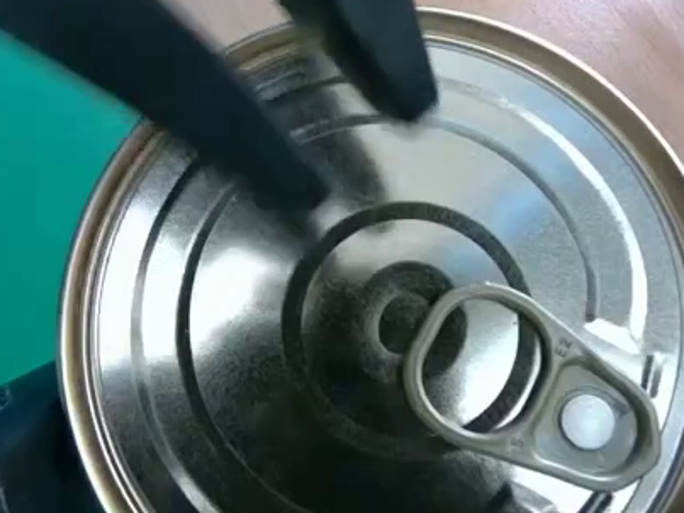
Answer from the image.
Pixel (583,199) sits 77 millimetres from the camera.
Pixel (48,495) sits 69 millimetres from the camera.
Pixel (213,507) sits 69 millimetres from the camera.
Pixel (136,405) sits 70 millimetres from the camera.
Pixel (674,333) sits 74 millimetres from the camera.
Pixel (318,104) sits 81 millimetres from the camera.
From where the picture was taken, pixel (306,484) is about 71 millimetres away.
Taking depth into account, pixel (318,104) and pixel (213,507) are 56 millimetres apart.
